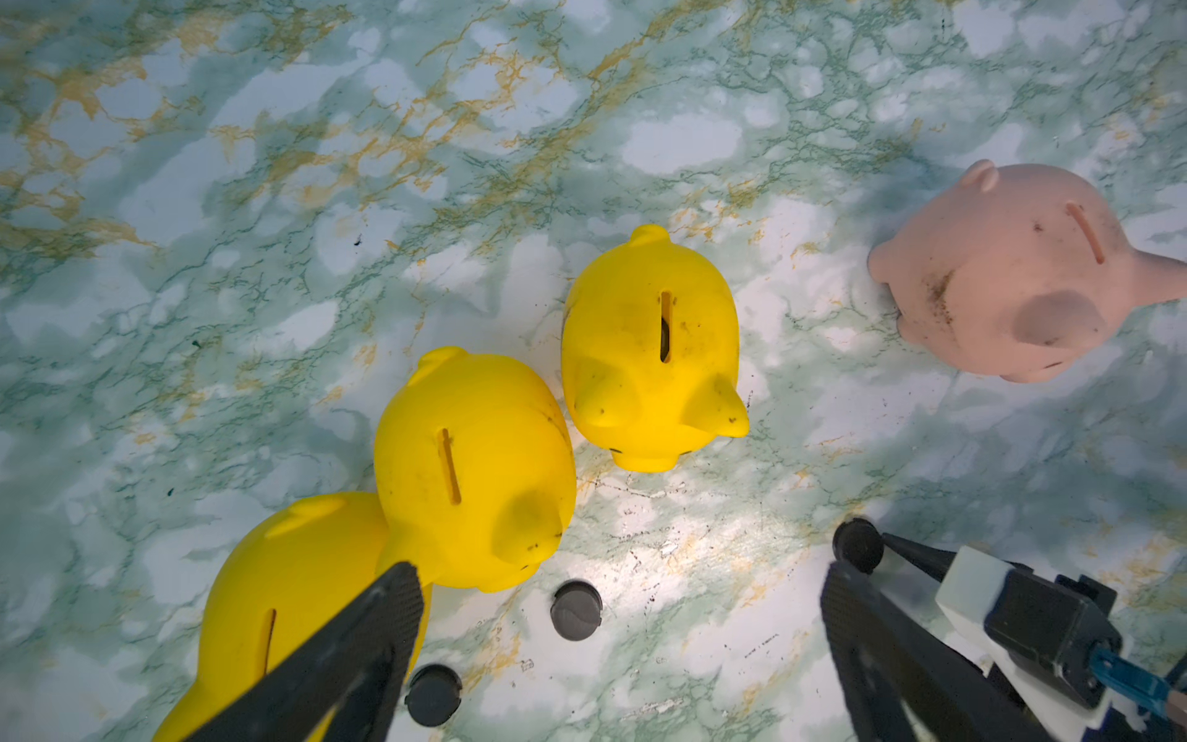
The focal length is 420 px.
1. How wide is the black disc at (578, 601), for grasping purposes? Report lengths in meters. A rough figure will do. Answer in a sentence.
Measured across, the black disc at (578, 601) comes to 0.03m.
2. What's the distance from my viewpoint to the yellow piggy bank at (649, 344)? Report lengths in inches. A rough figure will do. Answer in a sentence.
In this image, the depth of the yellow piggy bank at (649, 344) is roughly 7in.
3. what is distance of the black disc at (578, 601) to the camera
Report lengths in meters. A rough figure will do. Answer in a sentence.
From the viewpoint of this photo, the black disc at (578, 601) is 0.28m away.
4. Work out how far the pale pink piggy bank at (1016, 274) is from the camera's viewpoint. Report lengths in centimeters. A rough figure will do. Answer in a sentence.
From the viewpoint of this photo, the pale pink piggy bank at (1016, 274) is 21cm away.
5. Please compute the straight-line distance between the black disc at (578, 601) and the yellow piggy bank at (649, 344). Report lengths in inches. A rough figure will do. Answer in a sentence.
A straight line from the black disc at (578, 601) to the yellow piggy bank at (649, 344) would be 8in long.
